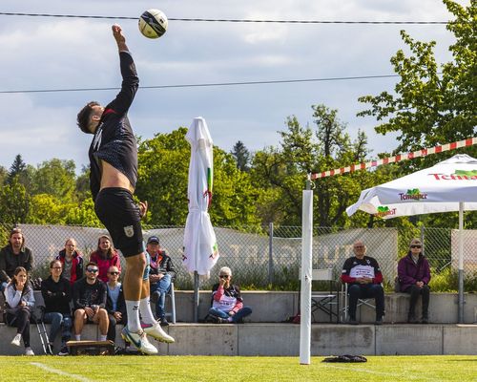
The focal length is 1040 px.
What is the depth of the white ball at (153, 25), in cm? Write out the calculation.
Edges: (153, 8), (153, 39)
Real size ~ 26.7 cm
Size in the image = 39 - 8 = 31 px
Depth = focal length * real size / size in the image = 1040 * 26.7 / 31 = 895.7 cm
